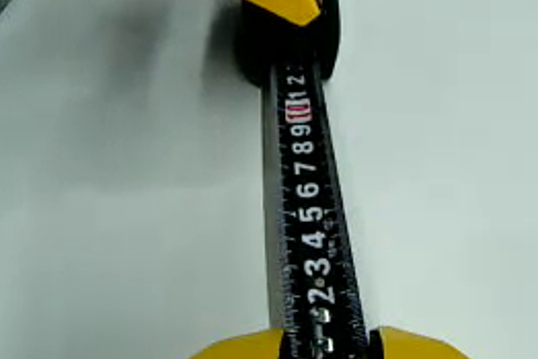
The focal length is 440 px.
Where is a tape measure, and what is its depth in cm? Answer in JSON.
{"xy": [323, 327], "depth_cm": 11.0}
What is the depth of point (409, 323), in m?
0.136
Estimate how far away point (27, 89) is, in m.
0.205
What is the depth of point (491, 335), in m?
0.132
